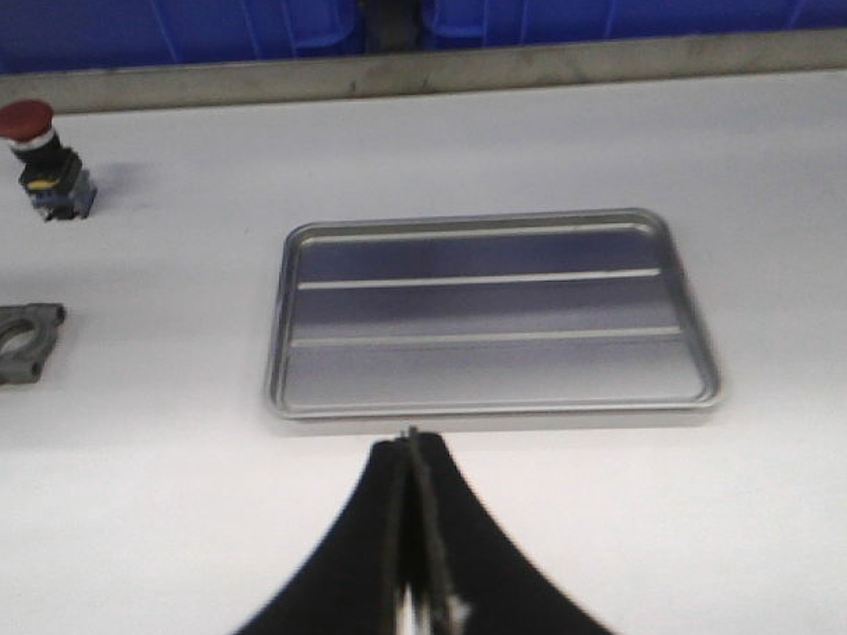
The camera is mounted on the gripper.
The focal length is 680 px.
Reading the photo left to right like a line of English text, do you come to the red push-button at 38,155 before or after the photo's centre?
1) before 2) after
Answer: 1) before
Suppose the left side of the image were blacked out. Would the red push-button at 38,155 be hidden?
1) no 2) yes
Answer: 2) yes
